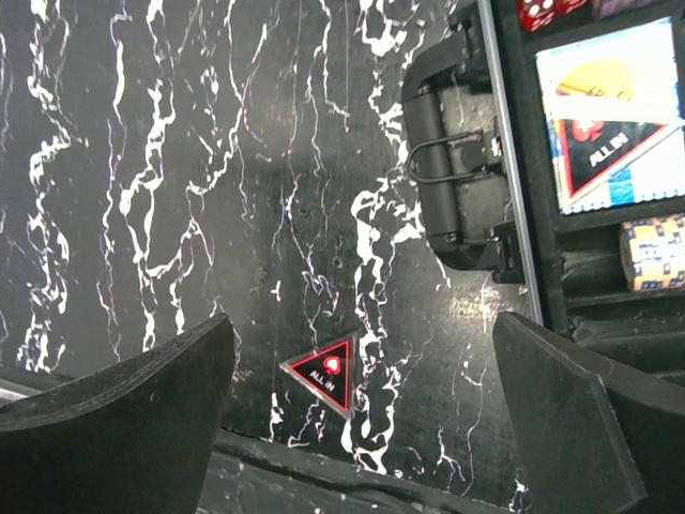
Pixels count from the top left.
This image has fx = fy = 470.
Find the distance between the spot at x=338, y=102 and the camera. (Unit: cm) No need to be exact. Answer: roughly 33 centimeters
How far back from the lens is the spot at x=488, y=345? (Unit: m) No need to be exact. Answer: roughly 0.31 meters
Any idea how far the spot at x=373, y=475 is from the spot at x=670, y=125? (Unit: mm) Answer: roughly 312 millimeters
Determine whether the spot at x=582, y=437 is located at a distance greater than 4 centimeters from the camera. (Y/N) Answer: Y
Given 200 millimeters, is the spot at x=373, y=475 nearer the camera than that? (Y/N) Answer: N
